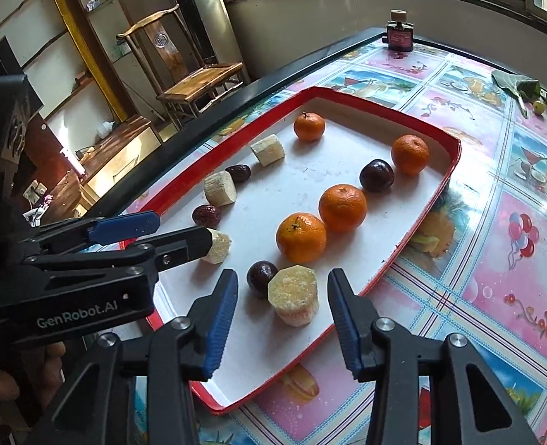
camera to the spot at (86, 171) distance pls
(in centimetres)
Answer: 138 centimeters
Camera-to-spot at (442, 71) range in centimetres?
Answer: 32 centimeters
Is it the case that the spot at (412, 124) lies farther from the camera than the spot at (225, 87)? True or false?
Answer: false
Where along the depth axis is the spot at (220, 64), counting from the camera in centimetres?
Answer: 138 centimeters
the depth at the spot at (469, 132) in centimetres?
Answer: 23 centimeters
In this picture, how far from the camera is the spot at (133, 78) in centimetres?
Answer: 146 centimeters
